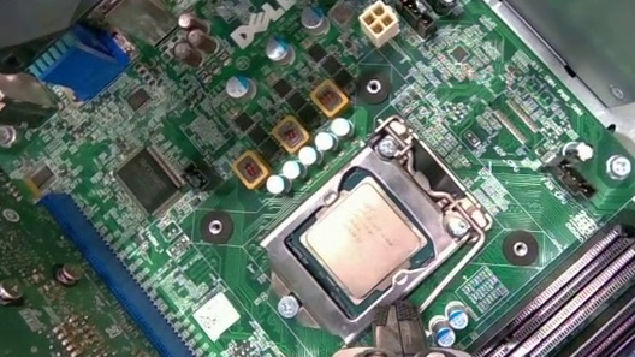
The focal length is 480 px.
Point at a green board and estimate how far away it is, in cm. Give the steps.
Pixel: (491, 111)
Opposite edges: (169, 319), (488, 7)
Apparent size = √((488 - 169)² + (319 - 7)²) = 446 px
Actual size ≈ 15.9 cm
Depth = focal length × actual size / apparent size = 480 × 15.9 / 446 = 17.1 cm
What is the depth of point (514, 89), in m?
0.167
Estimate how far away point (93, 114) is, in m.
0.176
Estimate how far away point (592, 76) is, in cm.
16.3
